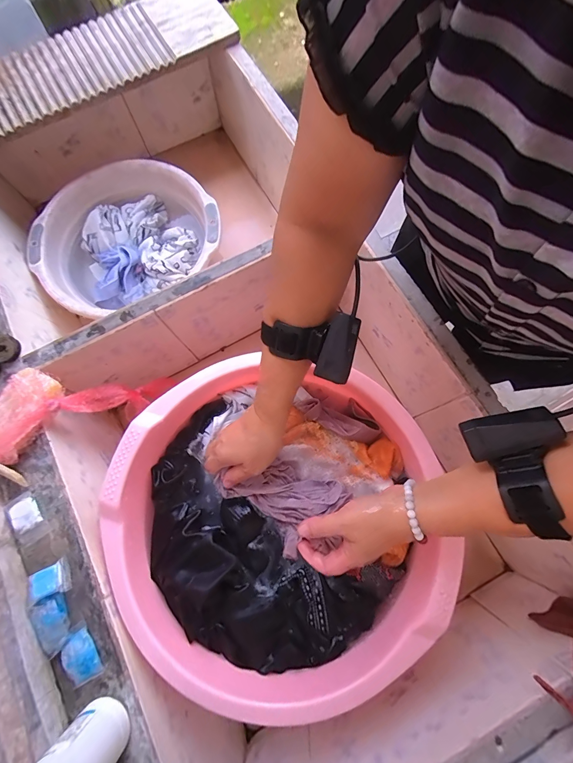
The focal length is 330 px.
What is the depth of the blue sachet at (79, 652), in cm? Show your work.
Opposite edges: (70, 632), (94, 678)
True span ≈ 5.6 cm
Span in pixels = √((94 - 70)² + (678 - 632)²) = 52 px
Depth = focal length · true span / span in pixels = 330 · 5.6 / 52 = 35.5 cm
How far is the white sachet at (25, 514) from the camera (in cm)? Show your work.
Opposite edges: (16, 498), (32, 529)
True span ≈ 4.1 cm
Span in pixels = √((32 - 16)² + (529 - 498)²) = 35 px
Depth = focal length · true span / span in pixels = 330 · 4.1 / 35 = 38.7 cm
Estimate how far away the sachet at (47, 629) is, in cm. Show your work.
Opposite edges: (40, 600), (59, 652)
True span ≈ 6.0 cm
Span in pixels = √((59 - 40)² + (652 - 600)²) = 55 px
Depth = focal length · true span / span in pixels = 330 · 6.0 / 55 = 36.0 cm
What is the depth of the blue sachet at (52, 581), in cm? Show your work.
Opposite edges: (28, 589), (70, 573)
True span ≈ 5.1 cm
Span in pixels = √((70 - 28)² + (589 - 573)²) = 45 px
Depth = focal length · true span / span in pixels = 330 · 5.1 / 45 = 37.4 cm
